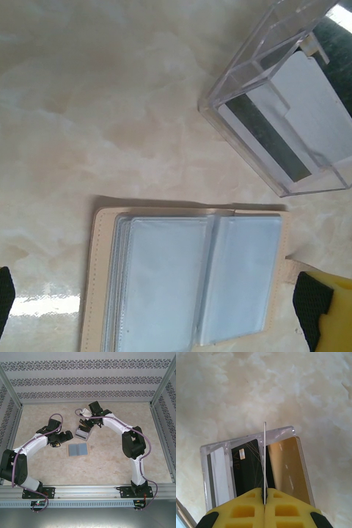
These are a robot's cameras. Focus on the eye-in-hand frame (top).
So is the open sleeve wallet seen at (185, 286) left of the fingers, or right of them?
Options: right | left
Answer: right
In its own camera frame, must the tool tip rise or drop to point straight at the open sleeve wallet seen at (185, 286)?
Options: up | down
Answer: down
